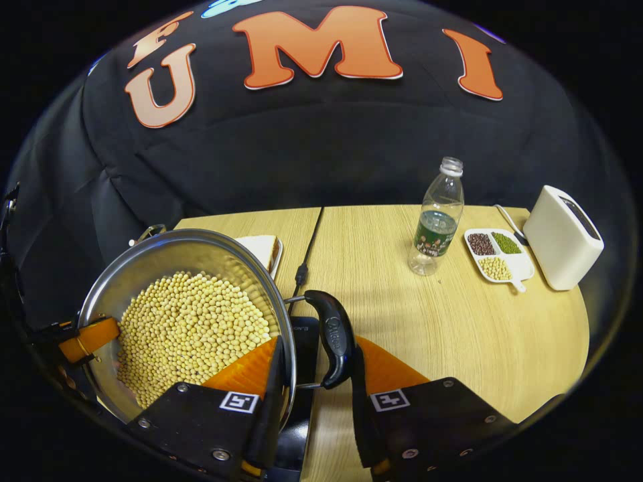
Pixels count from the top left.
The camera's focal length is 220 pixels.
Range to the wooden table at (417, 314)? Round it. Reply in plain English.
Looks like 0.28 meters.
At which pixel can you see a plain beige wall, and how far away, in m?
I can't answer that: there isn't a plain beige wall in the photo.
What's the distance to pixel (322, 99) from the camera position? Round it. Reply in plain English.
The depth is 0.35 meters.
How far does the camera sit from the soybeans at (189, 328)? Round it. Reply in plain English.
About 0.18 meters from the camera.
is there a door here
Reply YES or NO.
NO
